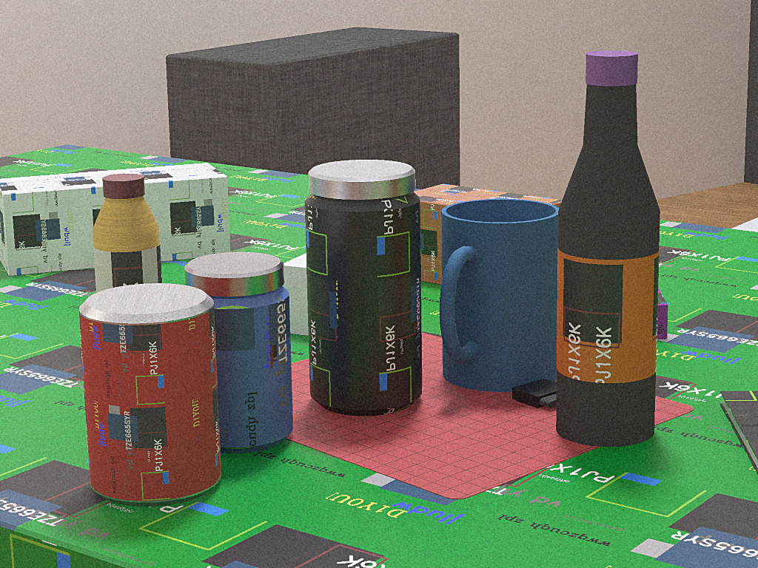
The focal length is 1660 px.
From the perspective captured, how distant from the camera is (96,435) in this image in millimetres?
911

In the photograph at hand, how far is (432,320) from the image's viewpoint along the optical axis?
126.9cm

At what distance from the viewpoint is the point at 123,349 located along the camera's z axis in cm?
88.7

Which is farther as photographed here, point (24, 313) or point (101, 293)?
point (24, 313)

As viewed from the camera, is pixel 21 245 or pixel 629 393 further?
pixel 21 245

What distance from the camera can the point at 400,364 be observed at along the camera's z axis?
3.433 feet

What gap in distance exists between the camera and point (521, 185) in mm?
4330

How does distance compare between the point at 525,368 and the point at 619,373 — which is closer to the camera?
the point at 619,373

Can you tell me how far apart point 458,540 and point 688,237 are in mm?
730

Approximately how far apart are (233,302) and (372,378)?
0.12 meters

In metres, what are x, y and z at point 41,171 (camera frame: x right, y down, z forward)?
(-0.388, -0.130, 1.911)

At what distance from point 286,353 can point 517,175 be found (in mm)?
3363

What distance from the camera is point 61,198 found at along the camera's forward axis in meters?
1.43

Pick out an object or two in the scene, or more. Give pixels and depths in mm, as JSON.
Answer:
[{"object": "box", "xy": [72, 205], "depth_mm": 1430}]

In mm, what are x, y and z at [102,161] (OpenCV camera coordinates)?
(-327, -145, 1965)

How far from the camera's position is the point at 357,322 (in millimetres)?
1032

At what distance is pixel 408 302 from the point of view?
1042 millimetres

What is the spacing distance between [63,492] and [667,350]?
1.516 feet
